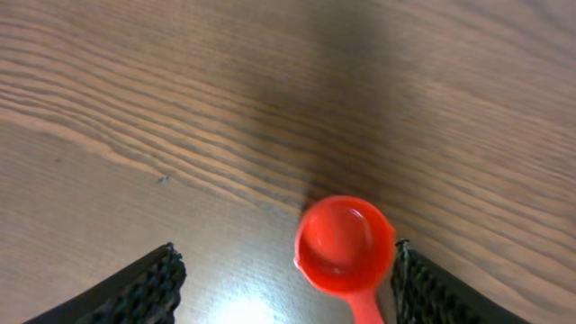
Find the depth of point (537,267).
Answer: Roughly 21.9 cm.
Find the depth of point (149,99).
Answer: Roughly 23.5 cm.
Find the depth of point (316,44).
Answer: Roughly 24.1 cm.
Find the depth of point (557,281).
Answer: Roughly 21.7 cm.
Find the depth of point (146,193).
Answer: Roughly 22.5 cm.
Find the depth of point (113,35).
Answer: Roughly 24.2 cm.
